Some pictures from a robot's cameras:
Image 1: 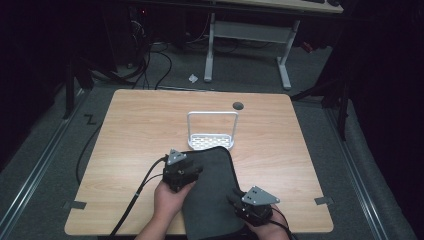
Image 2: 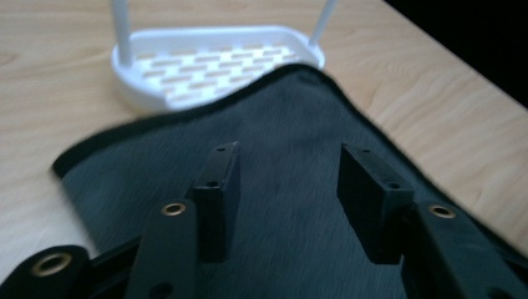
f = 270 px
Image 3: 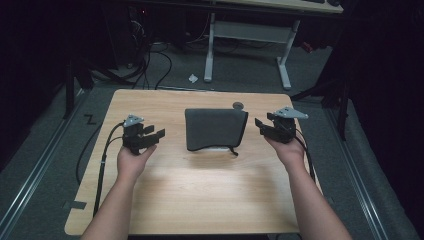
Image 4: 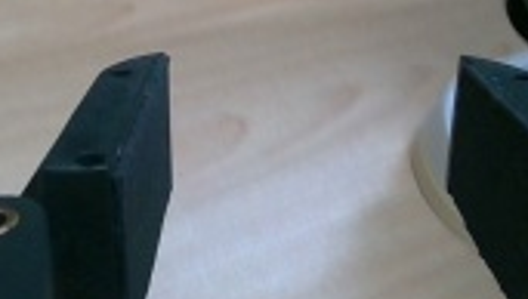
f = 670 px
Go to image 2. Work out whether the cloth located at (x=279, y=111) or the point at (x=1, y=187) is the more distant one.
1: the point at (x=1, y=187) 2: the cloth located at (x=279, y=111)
2
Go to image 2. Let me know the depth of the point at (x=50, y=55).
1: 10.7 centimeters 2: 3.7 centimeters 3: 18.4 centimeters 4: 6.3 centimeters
3
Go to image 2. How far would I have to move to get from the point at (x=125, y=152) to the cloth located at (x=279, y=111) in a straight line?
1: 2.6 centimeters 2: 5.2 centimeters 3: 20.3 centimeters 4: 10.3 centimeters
4
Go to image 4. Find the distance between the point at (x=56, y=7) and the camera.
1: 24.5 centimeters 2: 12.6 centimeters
1
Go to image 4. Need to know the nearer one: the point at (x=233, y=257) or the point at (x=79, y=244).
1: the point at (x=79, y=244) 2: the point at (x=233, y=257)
1
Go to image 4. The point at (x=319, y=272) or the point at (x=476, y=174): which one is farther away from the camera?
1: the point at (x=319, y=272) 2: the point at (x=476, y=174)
1
